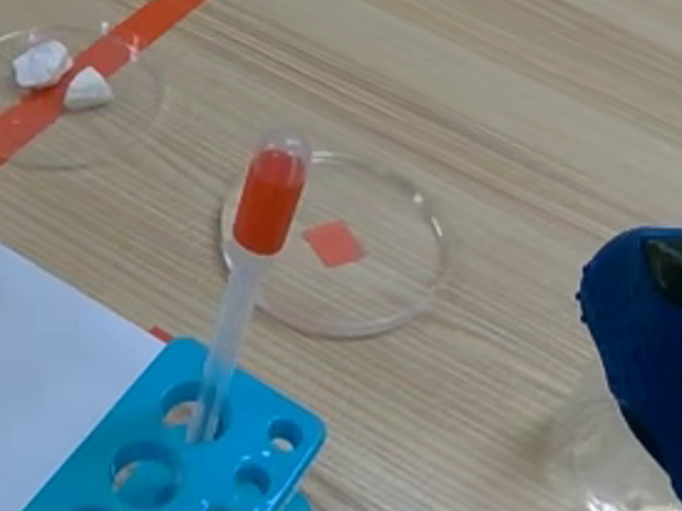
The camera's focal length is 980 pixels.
Straight-line distance, the red-bulbed pipette at (244, 279) to the point at (112, 365): 13 cm.
The point at (551, 40) sits 50 cm from the camera.
In this photo, of the point at (353, 380) and the red-bulbed pipette at (244, 279), the one closer to the camera is the red-bulbed pipette at (244, 279).
The distance from the camera to the point at (477, 28) is 49 cm.
